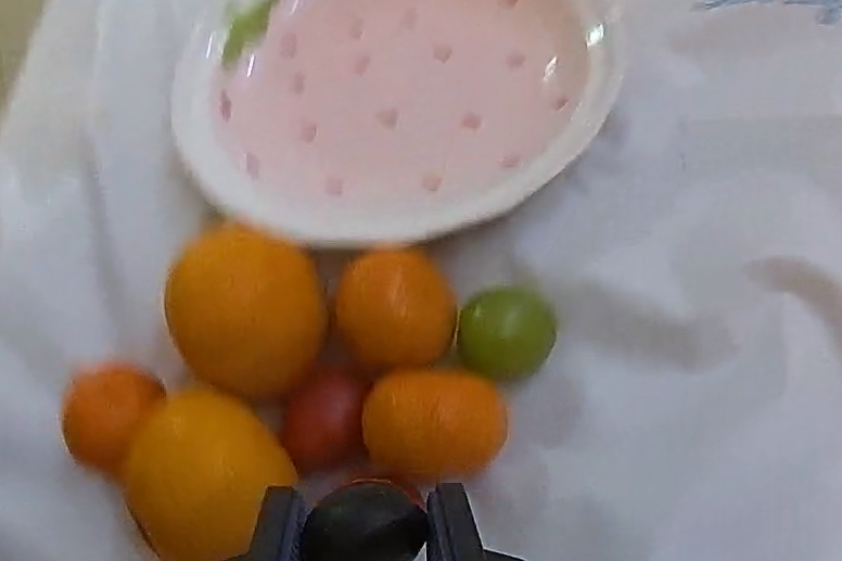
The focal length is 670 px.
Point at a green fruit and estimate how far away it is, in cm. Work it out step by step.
Location: (507, 332)
Edges: (457, 327), (555, 340)
Size in the image = √((555 − 457)² + (340 − 327)²) = 99 px
Real size ≈ 3.3 cm
Depth = focal length × real size / size in the image = 670 × 3.3 / 99 = 22.3 cm
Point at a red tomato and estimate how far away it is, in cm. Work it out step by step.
Location: (324, 419)
Edges: (317, 472), (327, 369)
Size in the image = √((327 − 317)² + (472 − 369)²) = 103 px
Real size ≈ 3.5 cm
Depth = focal length × real size / size in the image = 670 × 3.5 / 103 = 22.8 cm
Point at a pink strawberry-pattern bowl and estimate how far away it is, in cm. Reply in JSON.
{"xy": [393, 120], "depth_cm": 28.4}
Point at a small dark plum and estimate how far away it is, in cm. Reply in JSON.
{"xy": [362, 538], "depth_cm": 11.7}
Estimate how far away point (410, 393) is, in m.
0.204
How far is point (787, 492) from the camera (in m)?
0.172
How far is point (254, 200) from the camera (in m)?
0.260
